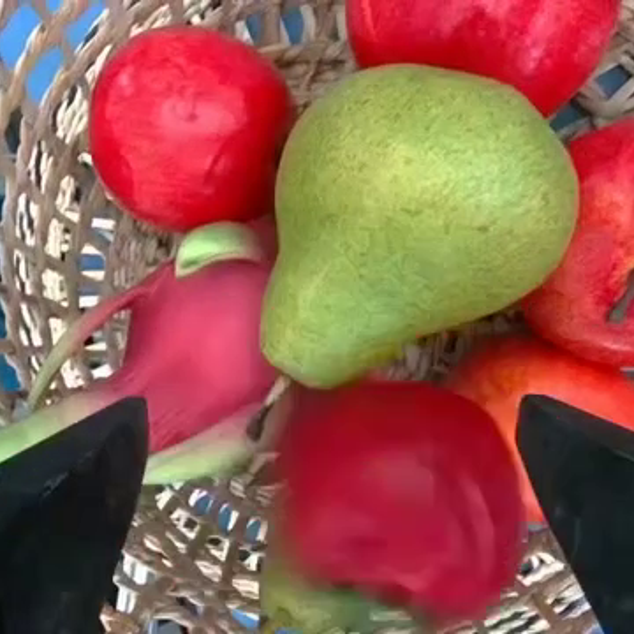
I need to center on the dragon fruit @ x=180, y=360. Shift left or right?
Left.
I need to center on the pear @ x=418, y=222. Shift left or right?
Right.
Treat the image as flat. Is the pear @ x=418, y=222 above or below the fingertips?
Above.
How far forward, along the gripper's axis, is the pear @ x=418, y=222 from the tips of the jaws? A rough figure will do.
4 cm.
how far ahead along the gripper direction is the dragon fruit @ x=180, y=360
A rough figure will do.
7 cm.
